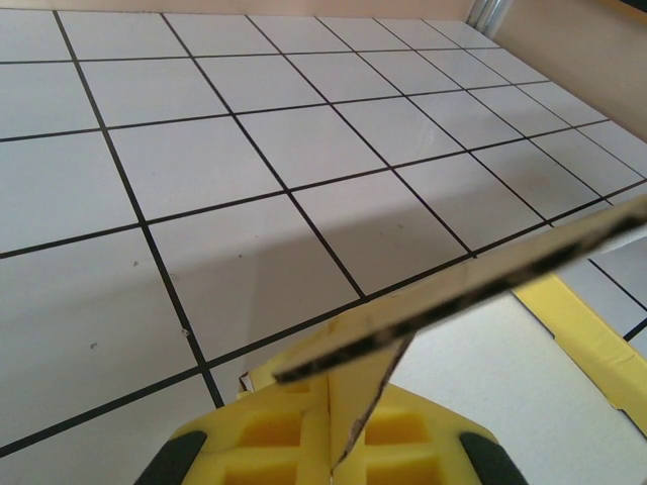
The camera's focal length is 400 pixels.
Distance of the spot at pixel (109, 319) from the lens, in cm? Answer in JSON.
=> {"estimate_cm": 19.7}
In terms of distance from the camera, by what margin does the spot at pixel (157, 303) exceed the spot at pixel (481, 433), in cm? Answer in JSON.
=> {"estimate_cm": 14.5}
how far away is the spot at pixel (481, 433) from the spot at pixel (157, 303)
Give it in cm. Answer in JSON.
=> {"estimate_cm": 18.3}
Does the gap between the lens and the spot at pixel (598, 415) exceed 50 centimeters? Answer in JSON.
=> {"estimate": false}
